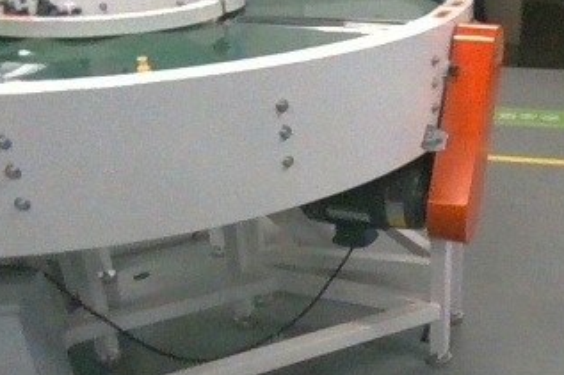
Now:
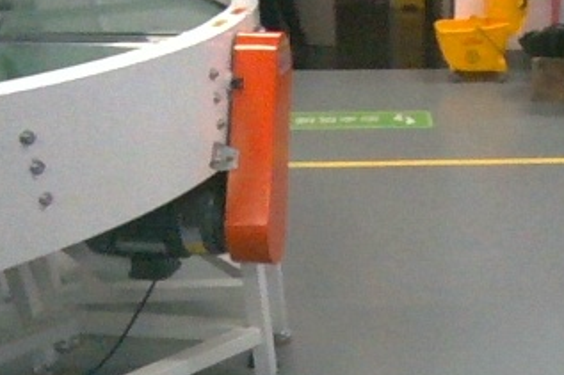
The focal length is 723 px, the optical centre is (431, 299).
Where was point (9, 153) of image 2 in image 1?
[266, 119]
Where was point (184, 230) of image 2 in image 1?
[389, 203]
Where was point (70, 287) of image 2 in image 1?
[271, 248]
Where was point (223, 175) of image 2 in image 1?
[431, 155]
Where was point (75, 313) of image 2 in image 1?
[275, 272]
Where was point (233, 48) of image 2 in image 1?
[454, 38]
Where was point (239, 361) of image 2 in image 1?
[415, 333]
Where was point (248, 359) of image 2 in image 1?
[423, 333]
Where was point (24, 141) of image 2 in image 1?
[278, 108]
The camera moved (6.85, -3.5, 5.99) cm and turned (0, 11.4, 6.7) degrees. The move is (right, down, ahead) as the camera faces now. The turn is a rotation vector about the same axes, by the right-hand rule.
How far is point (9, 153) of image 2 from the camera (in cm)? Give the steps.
Match in image 1: (266, 119)
Lens distortion: small
With the camera's turn undone = (266, 119) rotated by (0, -11.4, -6.7) degrees = (83, 137)
Disparity in x = 83 - 9 = 74 px
Pixels from centre = 83 - 431 = -348 px
Depth = (focal length × move right - pixels from centre × move ahead) / disparity = (723 × 6.85 - (-348) × 5.99) / 74 = (4952.55 - (-2084.52)) / 74 = 7037.07 / 74 = 95.1 cm
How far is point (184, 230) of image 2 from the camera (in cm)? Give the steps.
Match in image 1: (389, 203)
Lens distortion: small
With the camera's turn undone = (389, 203) rotated by (0, -11.4, -6.7) degrees = (230, 214)
Disparity in x = 230 - 184 = 46 px
Pixels from centre = 230 - 431 = -201 px
Depth = (focal length × move right - pixels from centre × move ahead) / disparity = (723 × 6.85 - (-201) × 5.99) / 46 = (4952.55 - (-1203.99)) / 46 = 6156.54 / 46 = 133.8 cm
